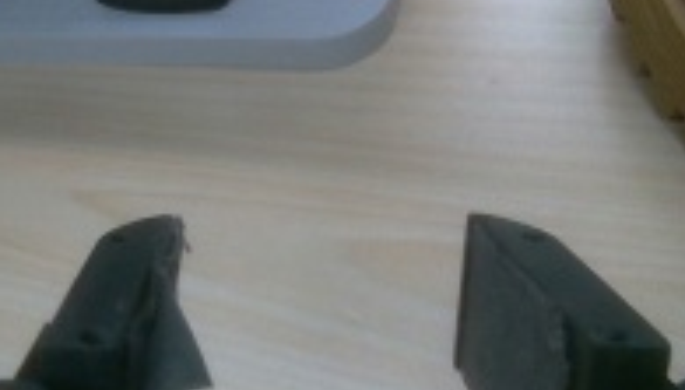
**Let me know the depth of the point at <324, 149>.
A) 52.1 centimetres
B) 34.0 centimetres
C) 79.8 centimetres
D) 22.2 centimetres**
D

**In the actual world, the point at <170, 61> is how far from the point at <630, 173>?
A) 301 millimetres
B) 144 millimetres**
B

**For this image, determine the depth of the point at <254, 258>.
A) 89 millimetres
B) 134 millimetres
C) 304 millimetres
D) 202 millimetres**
D

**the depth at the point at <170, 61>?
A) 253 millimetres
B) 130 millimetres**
A

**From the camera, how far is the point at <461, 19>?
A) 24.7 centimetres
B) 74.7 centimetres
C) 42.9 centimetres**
A

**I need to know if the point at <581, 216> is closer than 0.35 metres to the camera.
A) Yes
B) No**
A

